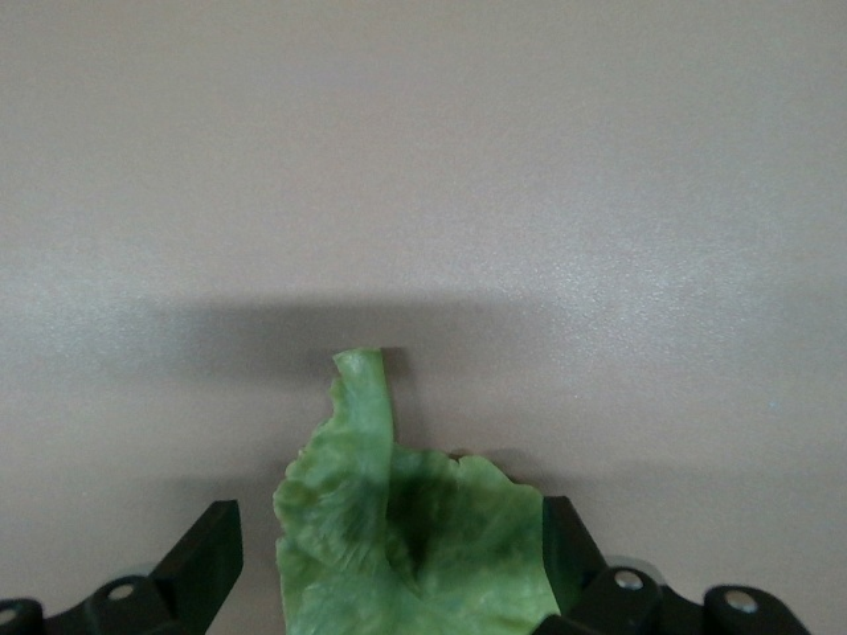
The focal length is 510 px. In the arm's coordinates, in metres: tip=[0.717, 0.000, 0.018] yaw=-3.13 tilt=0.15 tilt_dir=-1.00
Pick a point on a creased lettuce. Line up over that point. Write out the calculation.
Creased lettuce: pixel (424, 543)
Where the gripper would land: (400, 486)
Gap right in the image: about 0.009 m
Gap up in the image: about -0.019 m
Image right, in the arm's axes = (cos(yaw), sin(yaw)) = (cos(-3.13), sin(-3.13)) = (-1.000, -0.012)
Image up, in the arm's axes = (-sin(yaw), cos(yaw)) = (0.012, -1.000)
Move = gap right * image right + gap up * image up = 0.009 * (-1.000, -0.012) + (-0.019) * (0.012, -1.000) = (-0.009, 0.019) m
Goal = tip + move = (0.717, 0.000) + (-0.009, 0.019) = (0.708, 0.019) m
Length of the move = sqrt((-0.009)^2 + 0.019^2) = 0.021 m
Lined up to begin with (within 0.02 m)? 0.021 >= 0.02, so no
